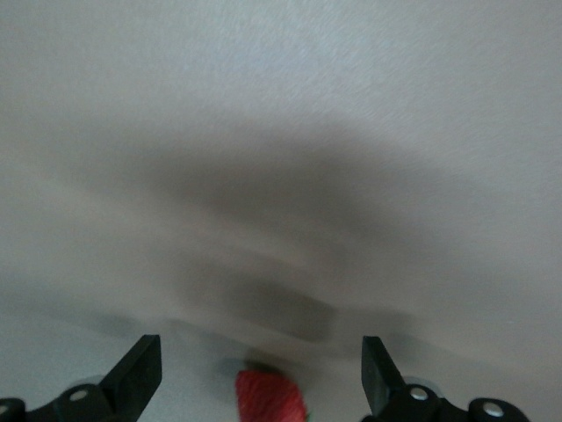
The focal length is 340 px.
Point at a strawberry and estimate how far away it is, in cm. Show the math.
Pixel: (268, 397)
Edge pixels: (236, 395), (302, 395)
Apparent size = 302 − 236 = 66 px
Real size ≈ 3.2 cm
Distance from the camera = focal length × real size / apparent size = 340 × 3.2 / 66 = 16.5 cm
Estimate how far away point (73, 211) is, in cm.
14.3
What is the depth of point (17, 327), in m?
0.161
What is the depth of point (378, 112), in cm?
12.9
